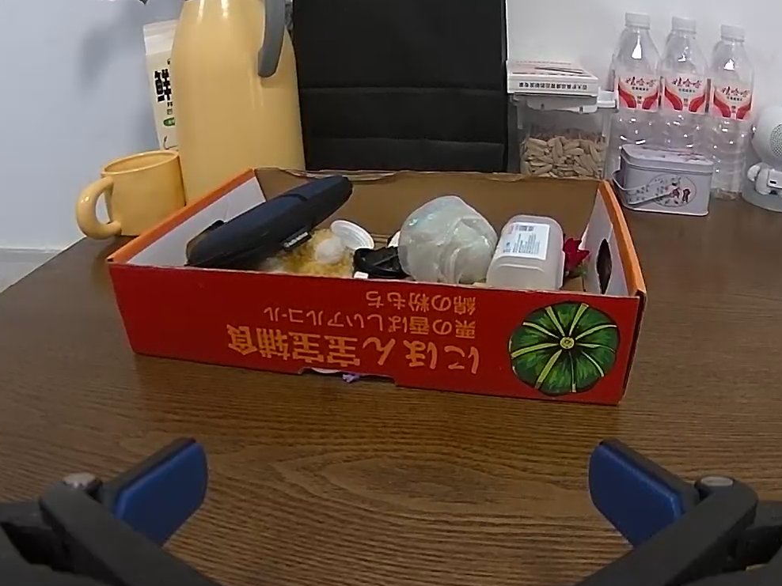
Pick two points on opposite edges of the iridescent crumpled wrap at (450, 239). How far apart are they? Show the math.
Real size ≈ 6.4 cm
Endpoints: (398, 236), (496, 243)
Apparent size = √((496 - 398)² + (243 - 236)²) = 98 px
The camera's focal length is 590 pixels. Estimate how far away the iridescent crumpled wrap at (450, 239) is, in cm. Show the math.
Distance from the camera = focal length · real size / apparent size = 590 · 6.4 / 98 = 38.5 cm
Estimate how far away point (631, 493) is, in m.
0.11
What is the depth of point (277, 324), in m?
0.34
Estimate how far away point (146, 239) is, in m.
0.39
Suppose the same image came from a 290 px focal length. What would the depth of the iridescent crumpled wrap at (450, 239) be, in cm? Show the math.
Distance from the camera = focal length · real size / apparent size = 290 · 6.4 / 98 = 18.9 cm
